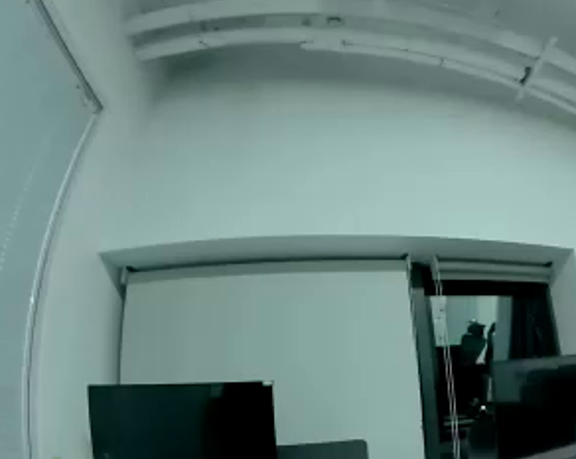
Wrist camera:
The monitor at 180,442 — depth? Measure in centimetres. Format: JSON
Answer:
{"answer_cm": 73}
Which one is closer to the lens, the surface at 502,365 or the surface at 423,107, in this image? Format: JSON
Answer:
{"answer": "surface at 502,365"}
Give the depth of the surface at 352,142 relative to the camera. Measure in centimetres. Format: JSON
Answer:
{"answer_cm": 149}
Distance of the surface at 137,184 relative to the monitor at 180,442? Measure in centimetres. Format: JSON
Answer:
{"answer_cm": 119}
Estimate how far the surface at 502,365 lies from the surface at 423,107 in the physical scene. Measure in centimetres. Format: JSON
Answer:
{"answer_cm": 149}
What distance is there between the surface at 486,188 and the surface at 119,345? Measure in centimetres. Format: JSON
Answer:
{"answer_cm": 187}
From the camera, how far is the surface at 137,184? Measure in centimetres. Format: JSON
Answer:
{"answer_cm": 151}
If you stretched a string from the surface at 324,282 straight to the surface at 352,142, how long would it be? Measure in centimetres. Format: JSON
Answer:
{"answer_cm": 70}
